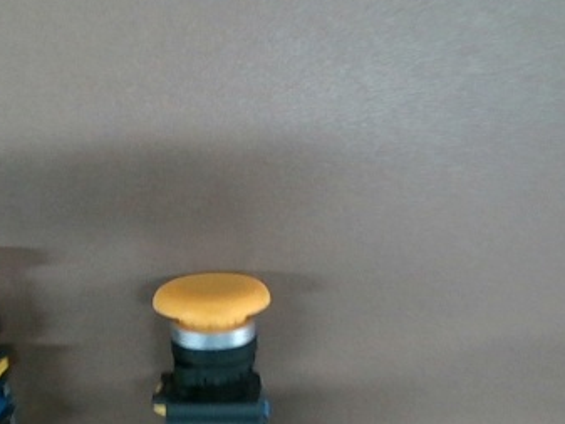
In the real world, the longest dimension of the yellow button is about 1.5 inches.
